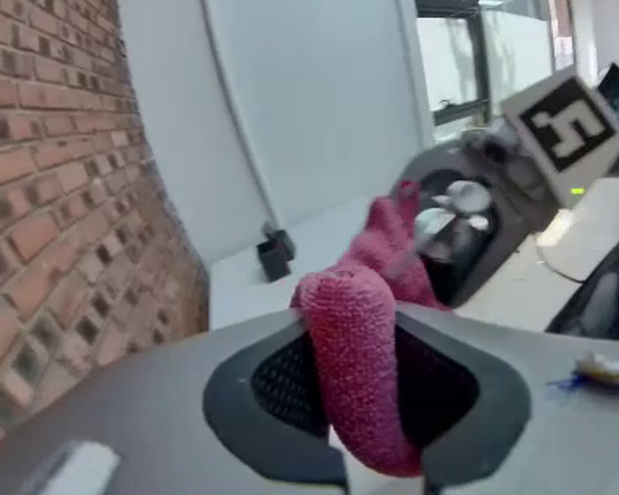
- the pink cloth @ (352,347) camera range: 9.1 cm.
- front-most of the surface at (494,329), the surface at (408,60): The surface at (494,329).
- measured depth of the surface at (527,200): 13.0 cm.
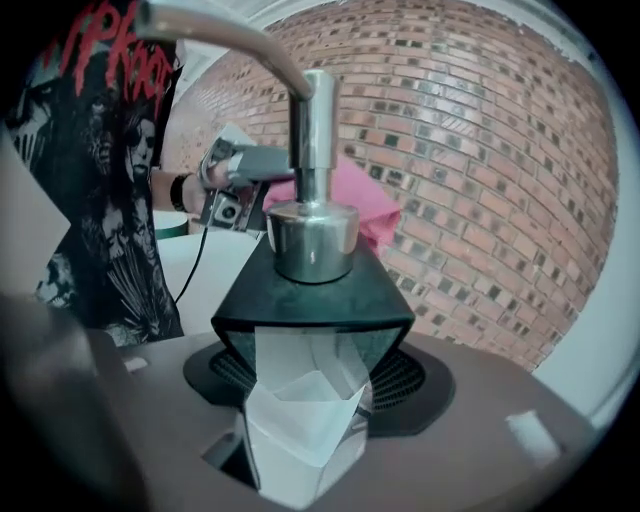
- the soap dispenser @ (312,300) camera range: 6.3 cm.
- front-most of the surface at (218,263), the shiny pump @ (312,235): The shiny pump @ (312,235).
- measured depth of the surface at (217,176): 15.3 cm.
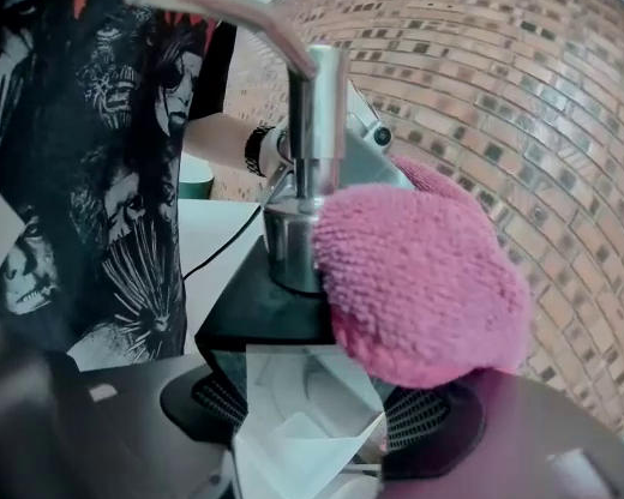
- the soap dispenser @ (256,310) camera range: 5.3 cm.
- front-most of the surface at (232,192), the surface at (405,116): The surface at (405,116).
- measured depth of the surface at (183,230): 62.4 cm.
